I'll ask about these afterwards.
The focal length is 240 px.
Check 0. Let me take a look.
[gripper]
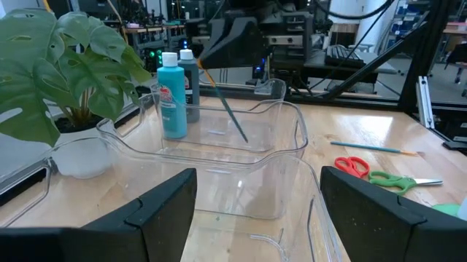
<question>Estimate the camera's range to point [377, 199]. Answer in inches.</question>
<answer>2.8</answer>
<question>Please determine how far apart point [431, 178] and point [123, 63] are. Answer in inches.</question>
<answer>20.1</answer>
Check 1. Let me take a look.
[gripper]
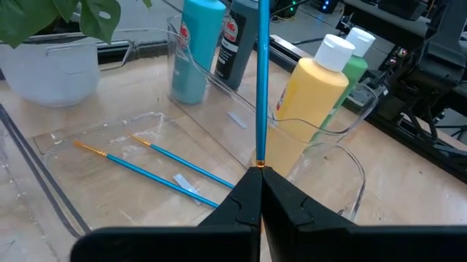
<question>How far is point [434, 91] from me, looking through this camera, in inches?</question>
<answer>15.6</answer>
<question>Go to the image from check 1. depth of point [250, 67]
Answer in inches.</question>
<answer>19.9</answer>
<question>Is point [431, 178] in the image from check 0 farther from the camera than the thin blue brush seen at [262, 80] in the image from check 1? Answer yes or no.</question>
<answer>Yes</answer>
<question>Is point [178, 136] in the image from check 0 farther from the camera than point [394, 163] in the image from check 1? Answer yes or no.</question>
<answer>Yes</answer>
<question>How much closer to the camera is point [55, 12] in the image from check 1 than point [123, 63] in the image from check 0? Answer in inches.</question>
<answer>5.3</answer>
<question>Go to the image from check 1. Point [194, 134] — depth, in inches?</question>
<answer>12.1</answer>
